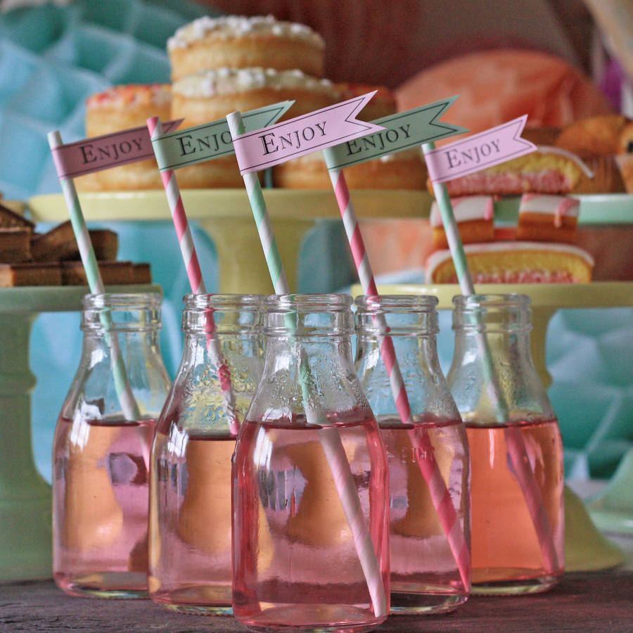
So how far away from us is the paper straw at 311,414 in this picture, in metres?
Close to 0.593 metres.

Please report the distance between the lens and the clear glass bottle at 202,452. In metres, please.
Maybe 0.630 metres.

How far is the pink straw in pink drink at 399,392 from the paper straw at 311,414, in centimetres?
I'd say 5.0 centimetres.

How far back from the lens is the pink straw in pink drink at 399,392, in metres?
About 0.626 metres from the camera.

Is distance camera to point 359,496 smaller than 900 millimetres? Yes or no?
Yes

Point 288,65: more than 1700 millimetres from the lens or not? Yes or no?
No

